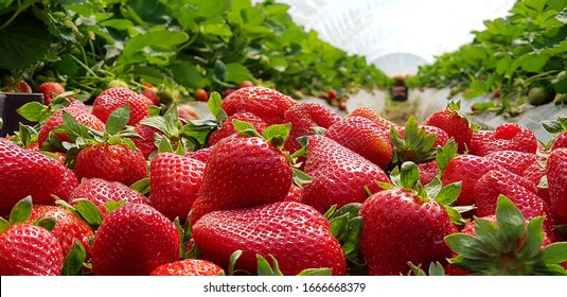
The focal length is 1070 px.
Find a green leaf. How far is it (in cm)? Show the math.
Position in the image: (510, 223)
Edge pixels: (505, 196), (514, 248)
Size in pixels = sqrt((514 - 505)^2 + (248 - 196)^2) = 53 px
Real size: about 1.7 cm
Depth = focal length * real size / size in pixels = 1070 * 1.7 / 53 = 34.3 cm
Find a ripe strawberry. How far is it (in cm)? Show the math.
Position in the image: (270, 238)
Edge pixels: (193, 230), (339, 245)
Size in pixels = sqrt((339 - 193)^2 + (245 - 230)^2) = 147 px
Real size: about 5.0 cm
Depth = focal length * real size / size in pixels = 1070 * 5.0 / 147 = 36.4 cm
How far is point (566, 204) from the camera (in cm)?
37.3
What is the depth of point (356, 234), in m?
0.38
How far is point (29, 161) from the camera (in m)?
0.41
